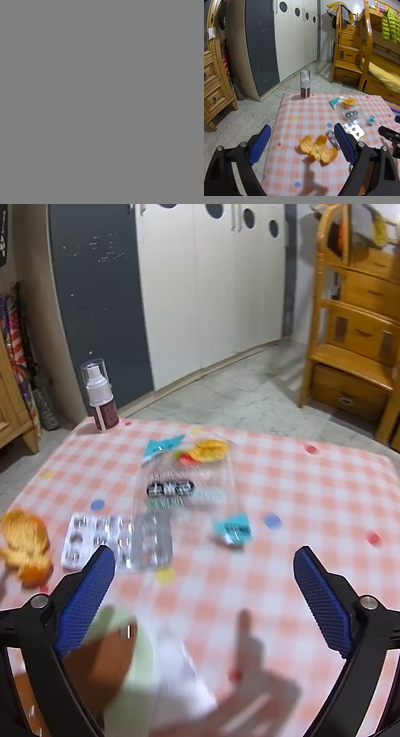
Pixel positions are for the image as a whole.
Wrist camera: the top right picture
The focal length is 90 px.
Please estimate how far the orange peel seen at 317,148 lies from the pink checked table seen at 302,114. I'd say 4.4 in.
If I'm looking through this camera, how far away is the orange peel seen at 317,148? 6.7 in.
how far away is the spray bottle seen at 305,84 from the surface at 301,45 Somewhere around 56.1 in.
camera to the surface at 267,129 distance pls Its depth is about 4.1 in.
